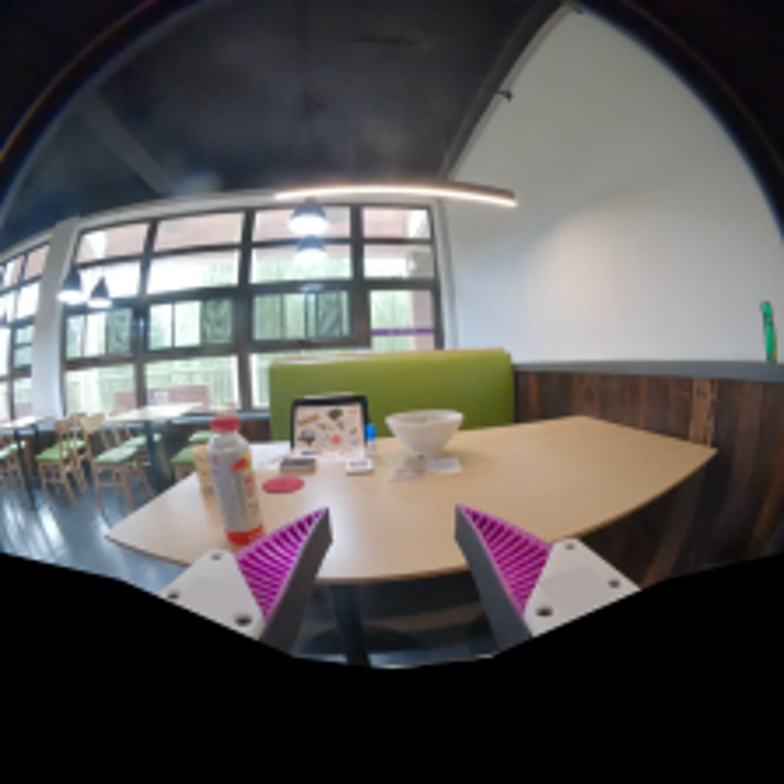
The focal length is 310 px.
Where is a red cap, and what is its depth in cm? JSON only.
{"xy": [225, 425], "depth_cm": 35.0}
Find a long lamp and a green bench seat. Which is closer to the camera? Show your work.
Long lamp: at (418, 190), depth ≈ 118.2 cm
Green bench seat: at (393, 379), depth ≈ 152.3 cm
Comparison: 118.2 < 152.3
Answer: long lamp
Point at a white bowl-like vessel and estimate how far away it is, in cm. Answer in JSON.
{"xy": [425, 439], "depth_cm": 71.7}
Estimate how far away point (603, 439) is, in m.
0.717
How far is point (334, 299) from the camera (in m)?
3.220
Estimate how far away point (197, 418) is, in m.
2.628
